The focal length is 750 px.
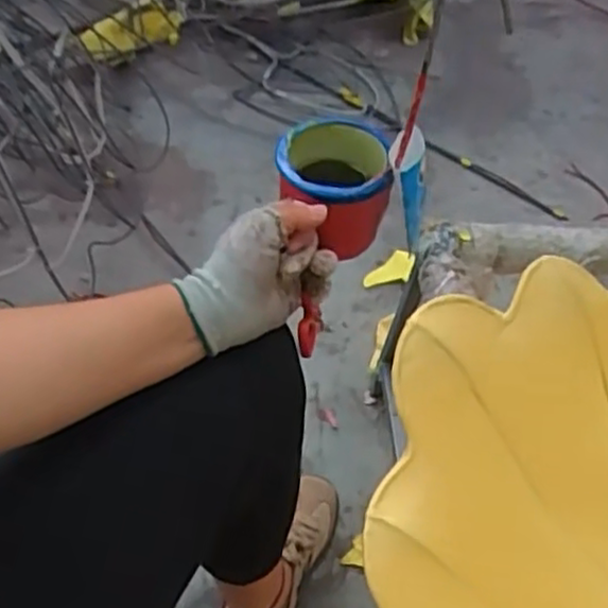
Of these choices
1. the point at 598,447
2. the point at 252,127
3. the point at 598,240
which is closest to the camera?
the point at 598,447

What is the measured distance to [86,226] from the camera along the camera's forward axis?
1.202 meters

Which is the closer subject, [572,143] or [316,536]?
[316,536]

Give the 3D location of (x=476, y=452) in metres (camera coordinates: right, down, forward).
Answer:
(0.107, 0.092, 0.457)

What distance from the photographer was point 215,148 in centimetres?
133.6

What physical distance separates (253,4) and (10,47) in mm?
495

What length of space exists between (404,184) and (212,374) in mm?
211

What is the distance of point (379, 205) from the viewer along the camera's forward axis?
0.561 metres

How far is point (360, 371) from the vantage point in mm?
1108

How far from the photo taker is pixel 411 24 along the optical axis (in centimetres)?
142.3

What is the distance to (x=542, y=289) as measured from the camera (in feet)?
1.659

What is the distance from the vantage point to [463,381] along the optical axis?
446mm

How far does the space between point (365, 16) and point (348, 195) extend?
936 millimetres

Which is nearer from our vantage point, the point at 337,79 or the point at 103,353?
the point at 103,353

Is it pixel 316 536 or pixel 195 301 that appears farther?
pixel 316 536

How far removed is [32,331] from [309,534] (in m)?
0.505

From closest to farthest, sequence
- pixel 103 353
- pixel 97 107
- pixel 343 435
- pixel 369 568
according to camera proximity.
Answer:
pixel 369 568
pixel 103 353
pixel 343 435
pixel 97 107

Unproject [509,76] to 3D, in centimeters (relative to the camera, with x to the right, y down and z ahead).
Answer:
(39.7, -43.2, 148.9)

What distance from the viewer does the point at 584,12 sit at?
1.536 m

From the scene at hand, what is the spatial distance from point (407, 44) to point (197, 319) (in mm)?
1109

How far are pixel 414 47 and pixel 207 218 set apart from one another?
536 millimetres

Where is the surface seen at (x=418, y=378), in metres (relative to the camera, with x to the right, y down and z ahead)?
(0.068, 0.045, 0.443)

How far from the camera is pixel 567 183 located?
4.401 ft
